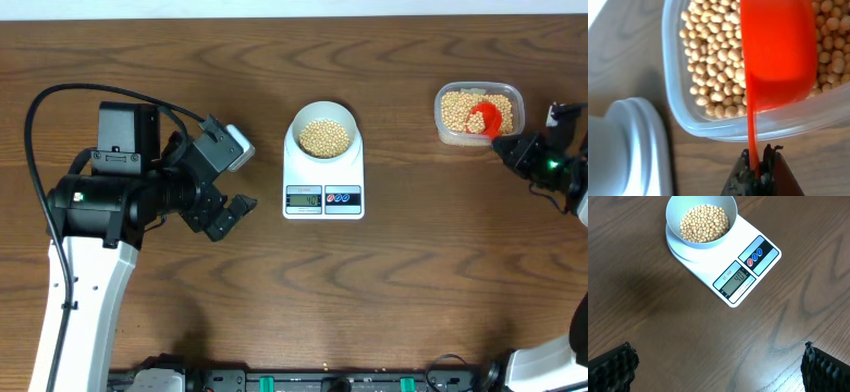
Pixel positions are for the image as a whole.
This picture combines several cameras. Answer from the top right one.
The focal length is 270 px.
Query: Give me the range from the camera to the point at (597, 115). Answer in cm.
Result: 56.8 centimeters
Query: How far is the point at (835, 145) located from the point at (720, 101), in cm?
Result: 7.9 centimeters
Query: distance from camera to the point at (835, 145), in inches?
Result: 6.7 inches
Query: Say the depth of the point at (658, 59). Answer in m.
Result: 0.372 meters
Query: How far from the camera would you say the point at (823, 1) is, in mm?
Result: 135 millimeters
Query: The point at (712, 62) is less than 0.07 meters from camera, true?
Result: no
